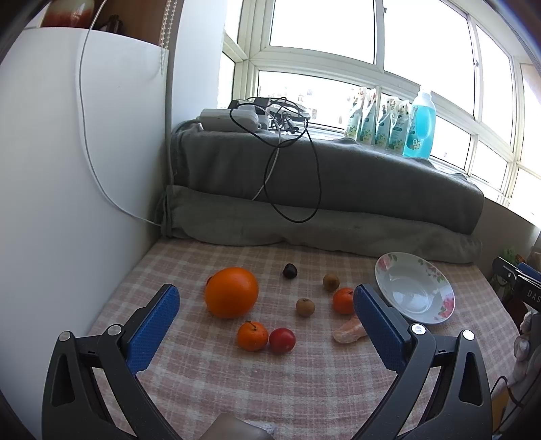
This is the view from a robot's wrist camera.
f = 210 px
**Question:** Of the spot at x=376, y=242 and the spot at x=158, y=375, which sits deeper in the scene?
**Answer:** The spot at x=376, y=242.

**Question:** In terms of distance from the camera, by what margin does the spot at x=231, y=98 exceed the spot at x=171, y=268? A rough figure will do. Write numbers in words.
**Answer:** Five hundred ninety-one millimetres.

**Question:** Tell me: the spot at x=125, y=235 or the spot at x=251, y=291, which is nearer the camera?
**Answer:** The spot at x=251, y=291.

